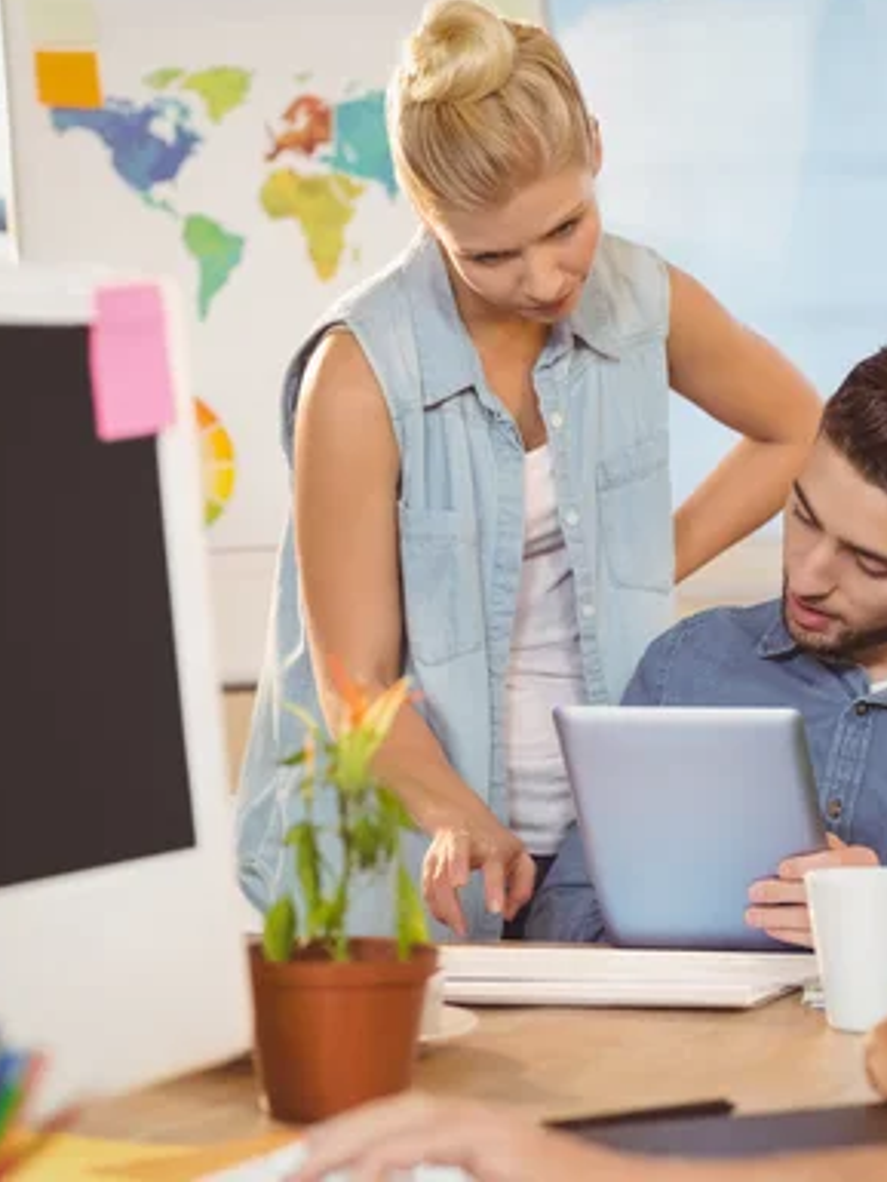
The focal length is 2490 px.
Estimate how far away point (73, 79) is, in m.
3.84
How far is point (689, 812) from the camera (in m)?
1.99
